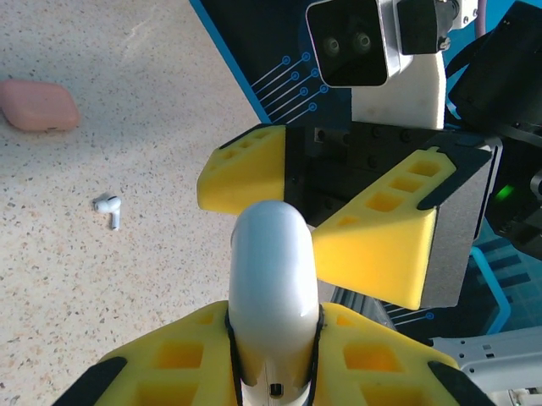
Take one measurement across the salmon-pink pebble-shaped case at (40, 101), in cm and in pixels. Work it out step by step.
Physical size ≈ 4.4 cm
Endpoints: (40, 82), (40, 131)
Size in pixels = 131 - 82 = 49 px
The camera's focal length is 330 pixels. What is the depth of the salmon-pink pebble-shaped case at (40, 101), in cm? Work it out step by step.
Distance from the camera = focal length · physical size / size in pixels = 330 · 4.4 / 49 = 29.6 cm
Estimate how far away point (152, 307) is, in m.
0.31
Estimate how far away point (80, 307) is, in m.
0.26
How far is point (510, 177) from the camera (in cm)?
21.9
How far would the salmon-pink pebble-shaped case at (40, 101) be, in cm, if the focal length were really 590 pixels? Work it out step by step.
Distance from the camera = focal length · physical size / size in pixels = 590 · 4.4 / 49 = 53.0 cm
